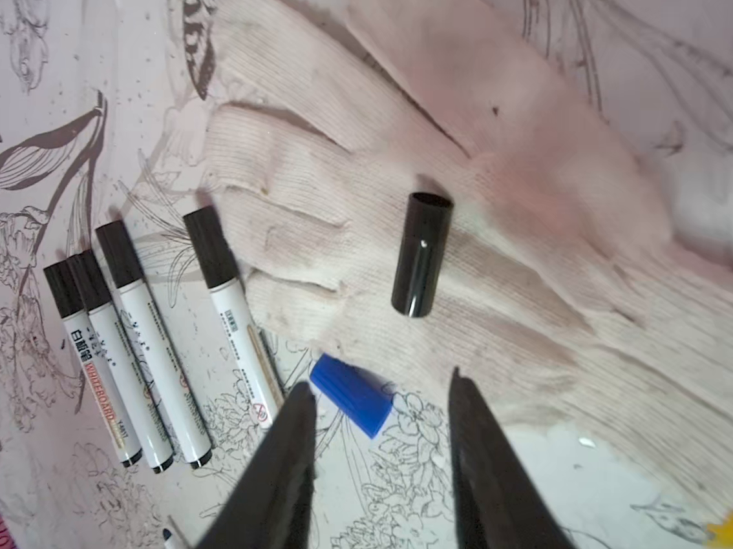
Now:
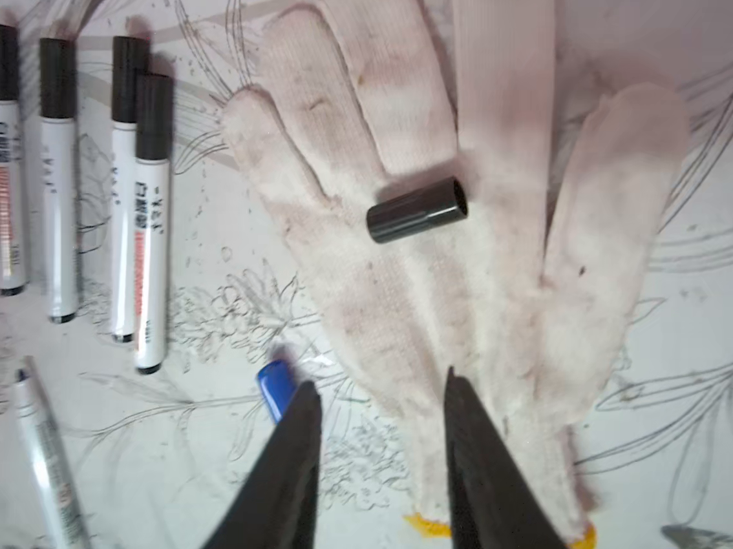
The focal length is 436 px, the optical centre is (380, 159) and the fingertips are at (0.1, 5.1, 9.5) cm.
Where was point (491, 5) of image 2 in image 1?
[268, 57]
